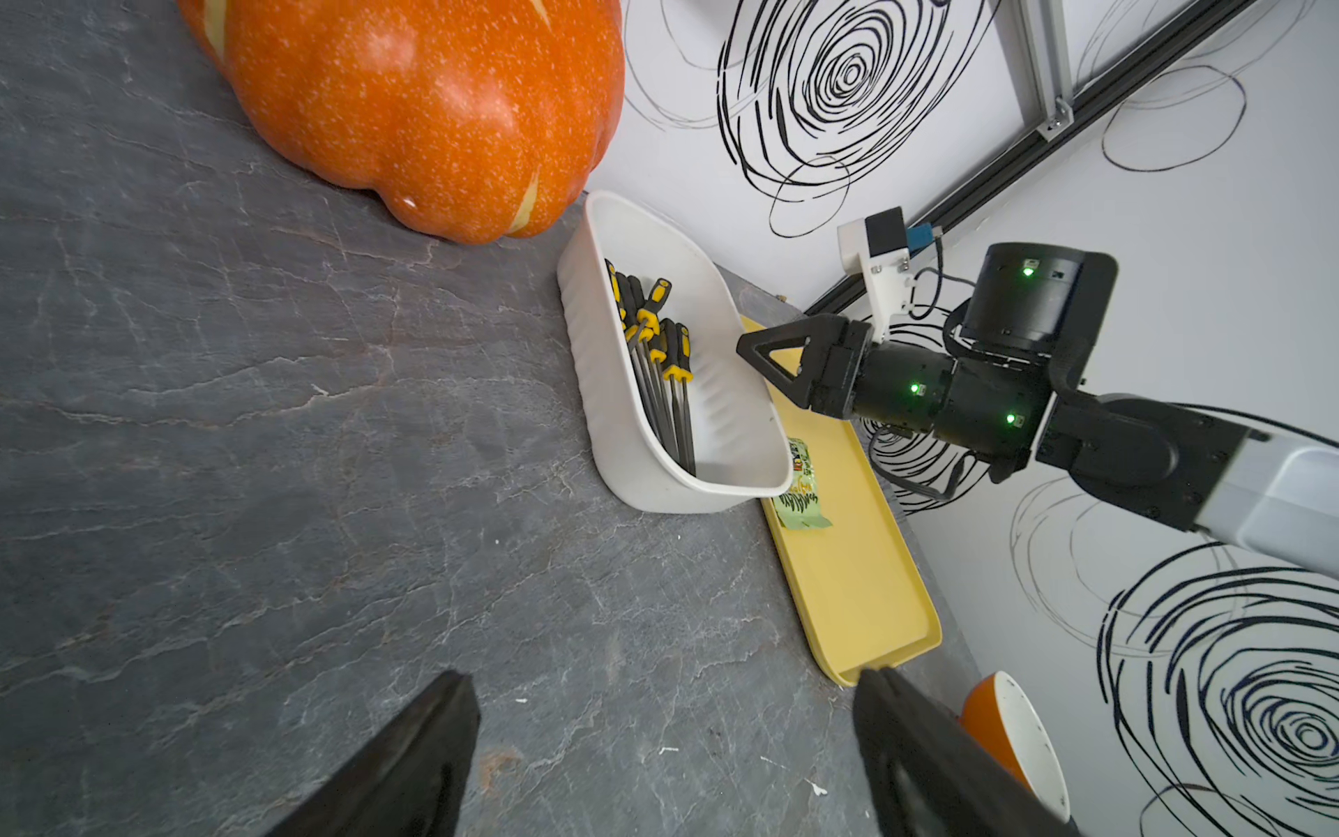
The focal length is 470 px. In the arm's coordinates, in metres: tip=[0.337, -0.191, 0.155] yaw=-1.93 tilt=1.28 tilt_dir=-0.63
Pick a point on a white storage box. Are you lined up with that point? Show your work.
White storage box: pixel (741, 448)
Spot straight below the gripper: (411, 765)
Error right in the image ≈ 0.187 m
Error up in the image ≈ 0.219 m
Image right, in the arm's axes = (cos(yaw), sin(yaw)) = (cos(-1.93), sin(-1.93)) = (-0.352, -0.936)
Image up, in the arm's axes = (-sin(yaw), cos(yaw)) = (0.936, -0.352)
Move = error right × image right + error up × image up = 0.187 × (-0.352, -0.936) + 0.219 × (0.936, -0.352) = (0.139, -0.252) m
Goal = tip + move = (0.337, -0.191) + (0.139, -0.252) = (0.476, -0.443) m
Length of the move = √(0.139² + (-0.252)²) = 0.288 m
Lined up (within 0.02 m)? 0.288 ≥ 0.02, so no
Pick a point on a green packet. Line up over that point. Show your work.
Green packet: pixel (806, 515)
Spot straight below the gripper: (411, 765)
Error right in the image ≈ 0.310 m
Error up in the image ≈ 0.215 m
Image right, in the arm's axes = (cos(yaw), sin(yaw)) = (cos(-1.93), sin(-1.93)) = (-0.352, -0.936)
Image up, in the arm's axes = (-sin(yaw), cos(yaw)) = (0.936, -0.352)
Move = error right × image right + error up × image up = 0.310 × (-0.352, -0.936) + 0.215 × (0.936, -0.352) = (0.092, -0.366) m
Goal = tip + move = (0.337, -0.191) + (0.092, -0.366) = (0.429, -0.557) m
Length of the move = √(0.092² + (-0.366)²) = 0.377 m
Already lined up (within 0.02 m)? 0.377 ≥ 0.02, so no
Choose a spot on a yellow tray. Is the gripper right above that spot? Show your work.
Yellow tray: pixel (858, 588)
Spot straight below the gripper: (411, 765)
Error right in the image ≈ 0.382 m
Error up in the image ≈ 0.165 m
Image right, in the arm's axes = (cos(yaw), sin(yaw)) = (cos(-1.93), sin(-1.93)) = (-0.352, -0.936)
Image up, in the arm's axes = (-sin(yaw), cos(yaw)) = (0.936, -0.352)
Move = error right × image right + error up × image up = 0.382 × (-0.352, -0.936) + 0.165 × (0.936, -0.352) = (0.020, -0.416) m
Goal = tip + move = (0.337, -0.191) + (0.020, -0.416) = (0.357, -0.607) m
Length of the move = √(0.020² + (-0.416)²) = 0.416 m
Lined up (within 0.02 m)? 0.416 ≥ 0.02, so no
